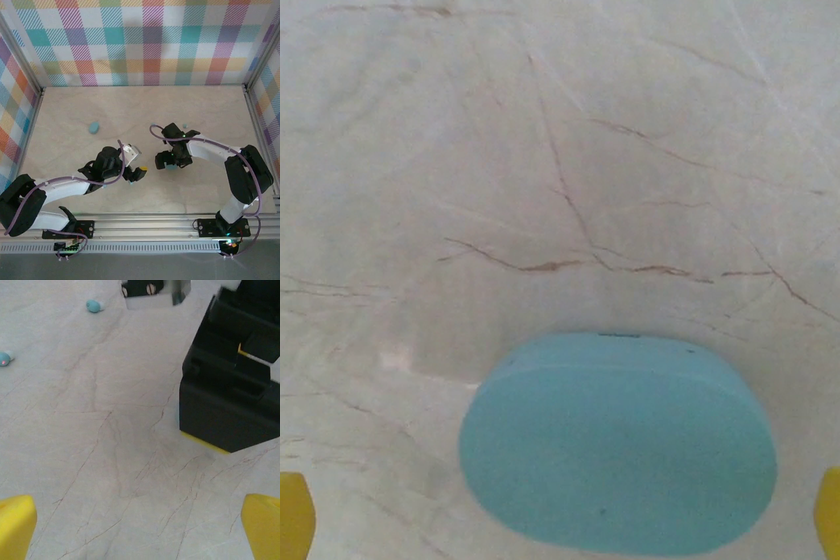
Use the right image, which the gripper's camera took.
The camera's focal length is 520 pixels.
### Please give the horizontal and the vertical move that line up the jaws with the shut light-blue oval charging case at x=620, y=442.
10 mm right, 8 mm up

